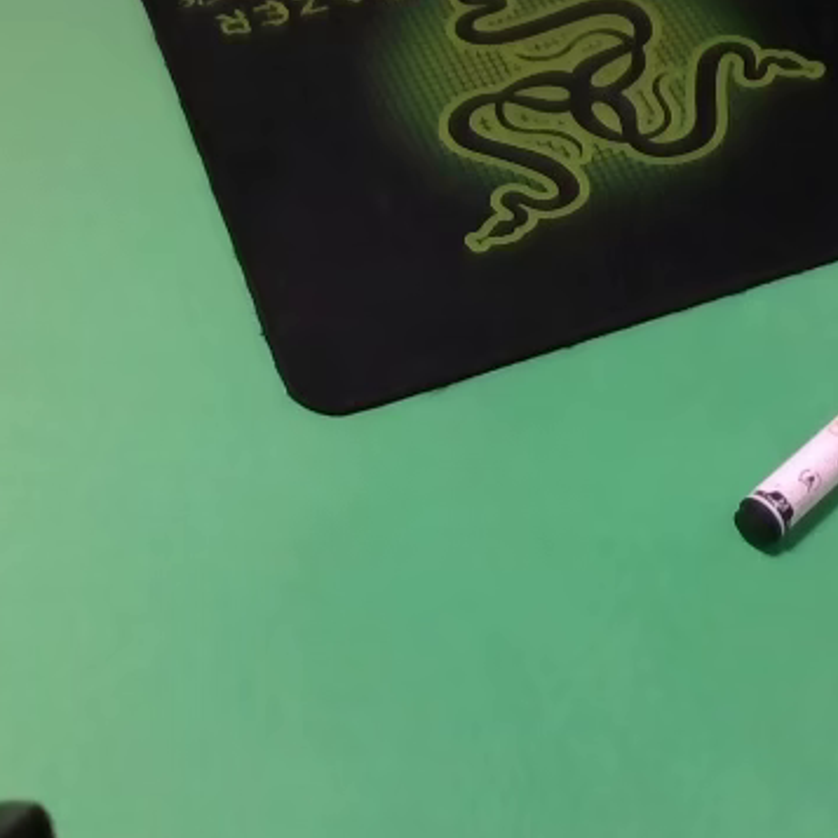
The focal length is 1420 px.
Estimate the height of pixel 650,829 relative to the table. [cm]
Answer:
0.0
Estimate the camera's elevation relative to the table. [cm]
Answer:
35.4
